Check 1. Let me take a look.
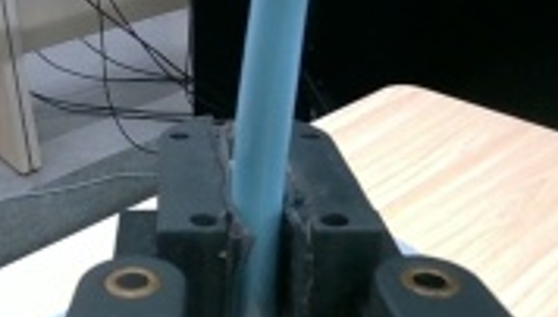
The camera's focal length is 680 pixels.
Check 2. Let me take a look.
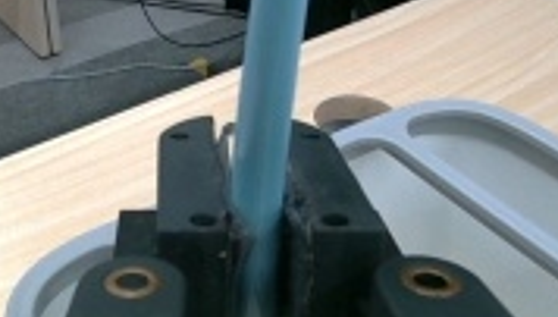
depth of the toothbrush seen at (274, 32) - 0.081 metres.
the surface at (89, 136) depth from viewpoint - 0.370 metres.
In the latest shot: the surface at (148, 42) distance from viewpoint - 1.852 metres.
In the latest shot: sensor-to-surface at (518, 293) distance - 0.165 metres.
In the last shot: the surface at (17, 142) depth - 1.468 metres.
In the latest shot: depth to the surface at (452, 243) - 0.186 metres.
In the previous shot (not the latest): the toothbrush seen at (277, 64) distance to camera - 0.081 metres.
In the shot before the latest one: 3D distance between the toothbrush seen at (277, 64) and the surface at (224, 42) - 1.532 metres.
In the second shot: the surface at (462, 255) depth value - 0.185 metres.
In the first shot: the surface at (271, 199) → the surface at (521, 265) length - 0.390 metres.
